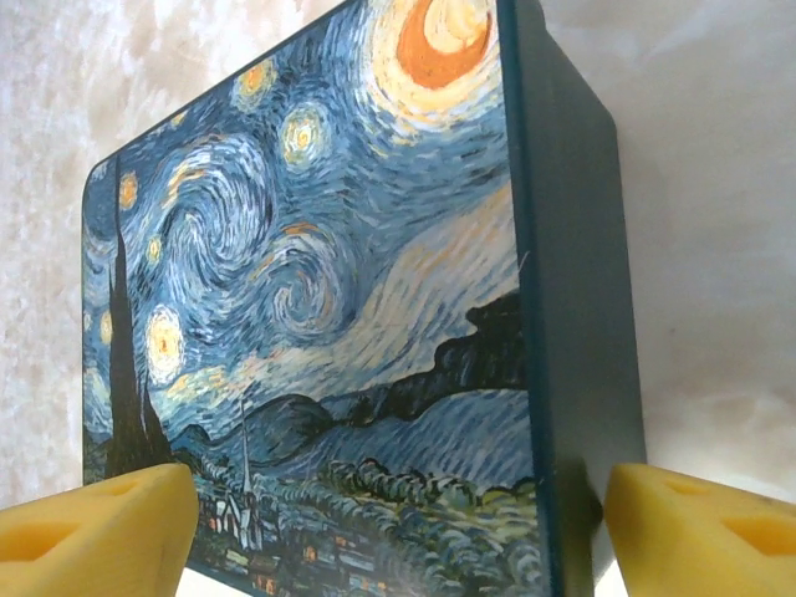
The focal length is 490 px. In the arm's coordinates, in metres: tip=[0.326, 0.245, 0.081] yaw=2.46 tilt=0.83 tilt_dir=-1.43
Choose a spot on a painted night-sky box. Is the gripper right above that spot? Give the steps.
Painted night-sky box: at (302, 326)
Where the gripper would land: (401, 488)
Gap right in the picture: about -0.023 m
Gap up in the picture: about 0.032 m
Picture right, in the arm's axes = (cos(yaw), sin(yaw)) = (cos(2.46), sin(2.46)) = (-0.777, 0.630)
Picture up, in the arm's axes = (-sin(yaw), cos(yaw)) = (-0.630, -0.777)
Move = gap right * picture right + gap up * picture up = -0.023 * (-0.777, 0.630) + 0.032 * (-0.630, -0.777) = (-0.002, -0.039) m
Target = tip + move = (0.326, 0.245) + (-0.002, -0.039) = (0.324, 0.206) m
Distance to move = sqrt((-0.002)^2 + (-0.039)^2) = 0.039 m
Lined up (within 0.02 m)? 0.039 >= 0.02, so no
